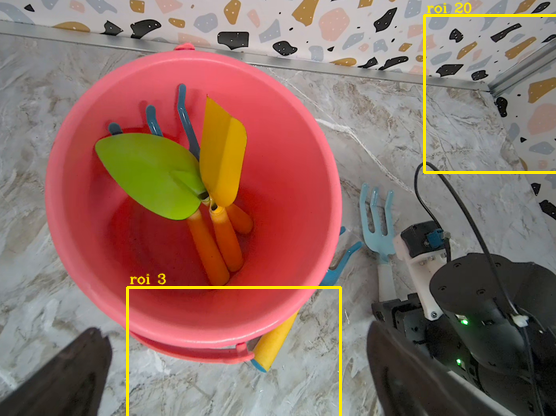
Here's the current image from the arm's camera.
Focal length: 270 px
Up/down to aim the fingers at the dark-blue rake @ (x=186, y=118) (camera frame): up
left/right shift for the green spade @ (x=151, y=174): left 7.4 cm
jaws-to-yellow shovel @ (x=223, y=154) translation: left 1.3 cm / up 1.2 cm / forward 14.6 cm
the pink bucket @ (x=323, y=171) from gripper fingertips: 15.9 cm
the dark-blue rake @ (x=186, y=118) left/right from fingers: left 5.0 cm
